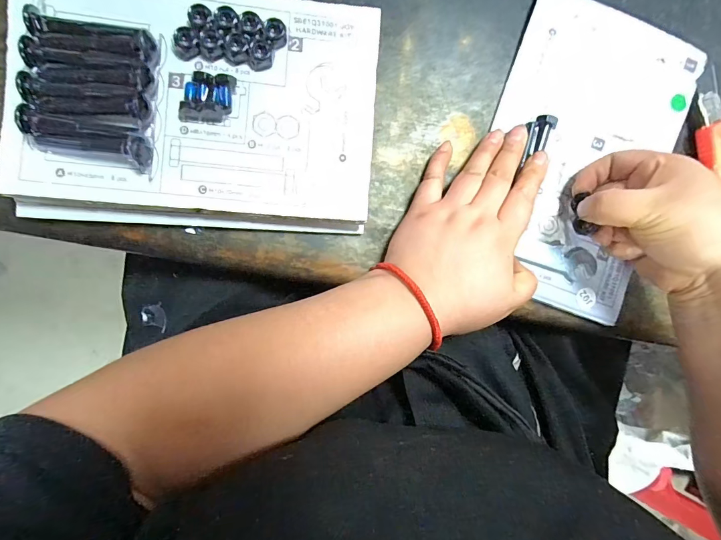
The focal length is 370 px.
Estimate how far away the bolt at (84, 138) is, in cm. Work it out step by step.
Endpoints: (14, 121), (154, 155)
Physical size: about 9.2 cm
Size in the image = sqrt((154 - 14)^2 + (155 - 121)^2) = 144 px
Depth = focal length * physical size / size in the image = 370 * 9.2 / 144 = 23.6 cm
